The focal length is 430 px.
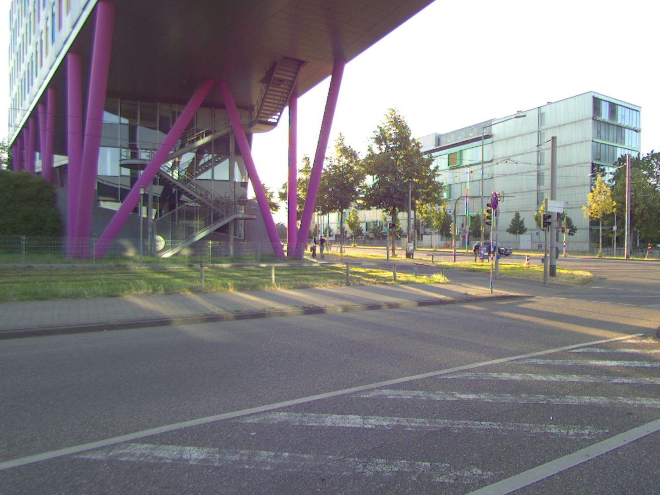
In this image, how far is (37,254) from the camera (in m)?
25.2

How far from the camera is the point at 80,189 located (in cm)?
2450

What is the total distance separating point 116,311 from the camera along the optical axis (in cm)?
923

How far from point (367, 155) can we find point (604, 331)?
34661 millimetres

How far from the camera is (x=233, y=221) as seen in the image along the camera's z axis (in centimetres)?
3676

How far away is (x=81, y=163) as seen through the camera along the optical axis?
23972mm

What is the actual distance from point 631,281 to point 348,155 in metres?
35.2

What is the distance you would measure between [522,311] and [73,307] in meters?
9.86

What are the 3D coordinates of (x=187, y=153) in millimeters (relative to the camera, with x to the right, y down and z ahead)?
(-11890, -7643, 37518)

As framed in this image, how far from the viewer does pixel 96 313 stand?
8.98 meters

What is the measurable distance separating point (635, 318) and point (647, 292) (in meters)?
6.21

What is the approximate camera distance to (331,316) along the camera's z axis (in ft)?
30.6

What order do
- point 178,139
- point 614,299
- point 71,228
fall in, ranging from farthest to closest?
point 178,139, point 71,228, point 614,299

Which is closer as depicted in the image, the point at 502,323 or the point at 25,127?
the point at 502,323

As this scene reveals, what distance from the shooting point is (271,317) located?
9.26 m

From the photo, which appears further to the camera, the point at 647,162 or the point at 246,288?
the point at 647,162

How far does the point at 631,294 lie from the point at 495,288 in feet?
13.6

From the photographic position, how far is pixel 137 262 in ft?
72.7

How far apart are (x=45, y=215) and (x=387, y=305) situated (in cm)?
2934

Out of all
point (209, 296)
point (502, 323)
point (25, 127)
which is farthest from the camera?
point (25, 127)

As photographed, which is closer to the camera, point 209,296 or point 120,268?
point 209,296

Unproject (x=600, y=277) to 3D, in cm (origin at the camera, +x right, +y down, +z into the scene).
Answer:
(1207, 131, 1836)

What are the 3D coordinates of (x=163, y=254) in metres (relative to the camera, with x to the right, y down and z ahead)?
(-10.38, 0.44, 28.24)
